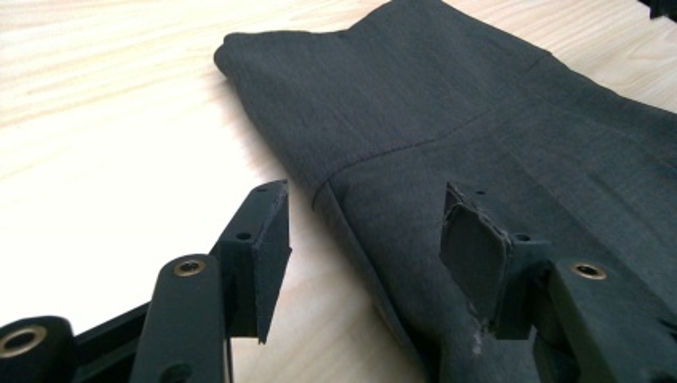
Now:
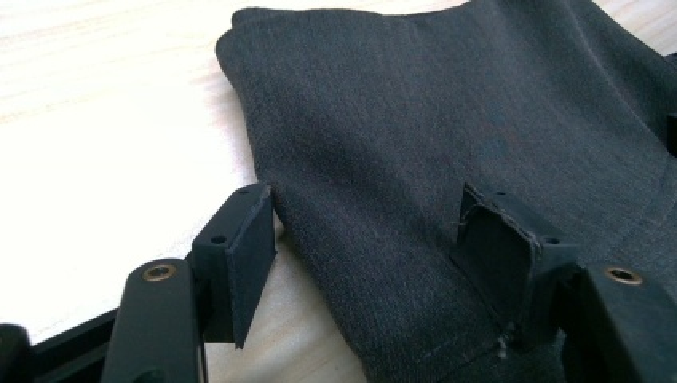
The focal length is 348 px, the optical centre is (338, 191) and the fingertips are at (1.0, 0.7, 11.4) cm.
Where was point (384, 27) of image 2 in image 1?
[317, 41]
